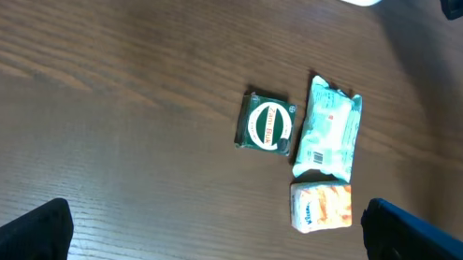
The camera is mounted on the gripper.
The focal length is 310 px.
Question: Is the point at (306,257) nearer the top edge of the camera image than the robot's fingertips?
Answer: no

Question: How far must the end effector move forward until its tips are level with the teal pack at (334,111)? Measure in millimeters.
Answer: about 266 millimeters

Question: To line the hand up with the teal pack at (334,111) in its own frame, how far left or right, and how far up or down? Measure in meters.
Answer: 0.148 meters to the right; 0.096 meters down

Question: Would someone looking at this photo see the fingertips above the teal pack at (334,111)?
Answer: no

